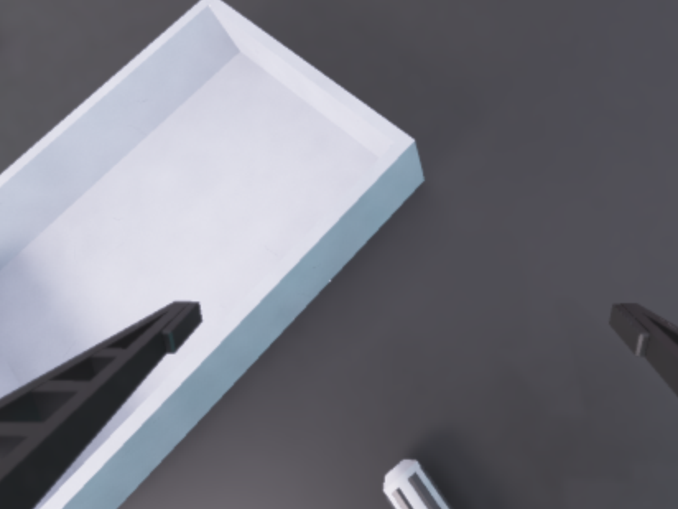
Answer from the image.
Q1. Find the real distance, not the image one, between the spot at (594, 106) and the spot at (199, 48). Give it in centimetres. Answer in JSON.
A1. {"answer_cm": 18.5}

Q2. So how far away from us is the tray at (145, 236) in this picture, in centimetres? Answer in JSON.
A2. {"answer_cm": 21.2}

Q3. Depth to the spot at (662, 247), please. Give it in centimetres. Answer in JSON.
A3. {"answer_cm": 14.5}

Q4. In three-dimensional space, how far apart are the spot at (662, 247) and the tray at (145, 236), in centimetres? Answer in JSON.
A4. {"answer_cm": 21.7}

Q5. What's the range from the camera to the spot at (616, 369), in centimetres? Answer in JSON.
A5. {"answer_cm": 14.0}

